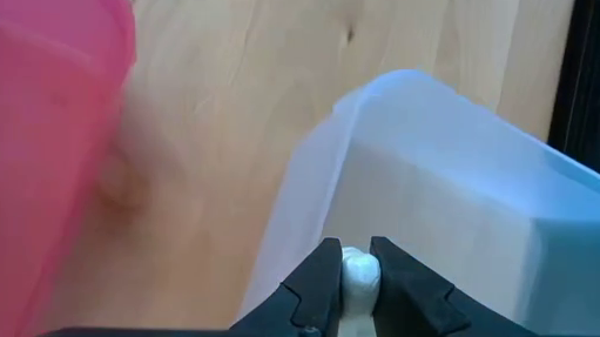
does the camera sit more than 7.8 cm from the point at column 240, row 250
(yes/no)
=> Yes.
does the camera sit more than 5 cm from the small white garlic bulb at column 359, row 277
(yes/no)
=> Yes.
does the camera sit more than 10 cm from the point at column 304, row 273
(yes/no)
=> No.
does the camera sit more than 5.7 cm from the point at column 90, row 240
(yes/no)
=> Yes.
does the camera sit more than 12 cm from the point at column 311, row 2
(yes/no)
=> Yes.
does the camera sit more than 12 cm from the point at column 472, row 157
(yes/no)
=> Yes.
